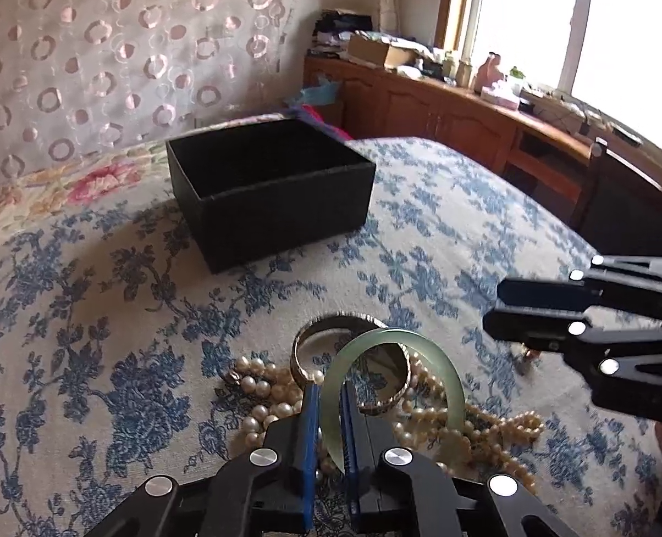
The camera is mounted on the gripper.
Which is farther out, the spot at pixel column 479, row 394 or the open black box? the open black box
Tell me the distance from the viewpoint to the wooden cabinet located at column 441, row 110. approx. 1.34 m
